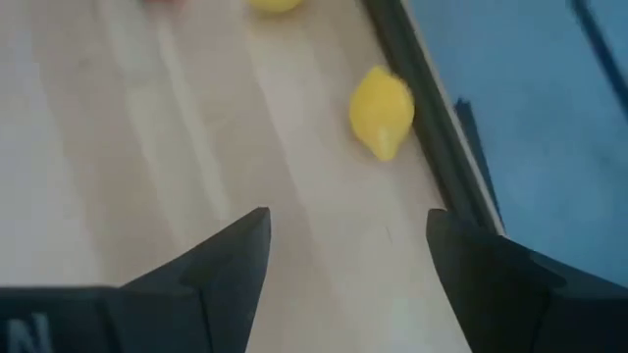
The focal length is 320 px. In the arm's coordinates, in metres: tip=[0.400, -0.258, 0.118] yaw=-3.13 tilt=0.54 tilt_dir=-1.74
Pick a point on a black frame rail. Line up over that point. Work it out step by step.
Black frame rail: pixel (432, 127)
Spot straight below the gripper: (311, 231)
Offset right in the image ≈ 0.088 m
Offset up in the image ≈ 0.076 m
Image right, in the arm's axes = (cos(yaw), sin(yaw)) = (cos(-3.13), sin(-3.13)) = (-1.000, -0.012)
Image up, in the arm's axes = (-sin(yaw), cos(yaw)) = (0.012, -1.000)
Move = offset right × image right + offset up × image up = 0.088 × (-1.000, -0.012) + 0.076 × (0.012, -1.000) = (-0.087, -0.077) m
Target = tip + move = (0.400, -0.258) + (-0.087, -0.077) = (0.313, -0.335) m
Distance to move = √((-0.087)² + (-0.077)²) = 0.116 m
Lined up before the move (within 0.02 m)? 0.116 ≥ 0.02, so no
